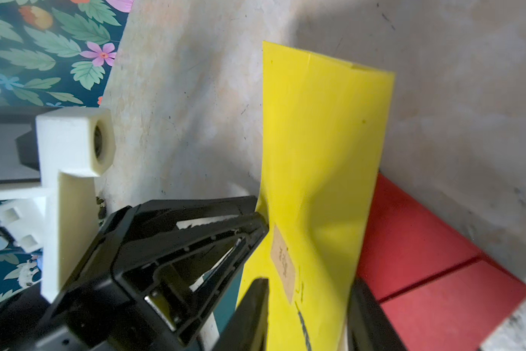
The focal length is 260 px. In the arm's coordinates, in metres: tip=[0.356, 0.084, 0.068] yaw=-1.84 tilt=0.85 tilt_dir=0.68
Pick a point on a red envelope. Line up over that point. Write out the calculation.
Red envelope: pixel (429, 260)
Where the gripper would land: (373, 247)
Offset right in the picture ≈ 0.029 m
Offset up in the picture ≈ 0.004 m
Picture right, in the arm's axes = (cos(yaw), sin(yaw)) = (cos(-1.84), sin(-1.84)) = (-0.266, -0.964)
Picture up, in the arm's axes = (-sin(yaw), cos(yaw)) = (0.964, -0.266)
Move = offset right × picture right + offset up × picture up = 0.029 × (-0.266, -0.964) + 0.004 × (0.964, -0.266) = (-0.004, -0.029) m
New position = tip + move = (0.356, 0.084) + (-0.004, -0.029) = (0.352, 0.055) m
Distance to move = √((-0.004)² + (-0.029)²) = 0.029 m
Lined up before moving (within 0.02 m)? 0.029 ≥ 0.02, so no
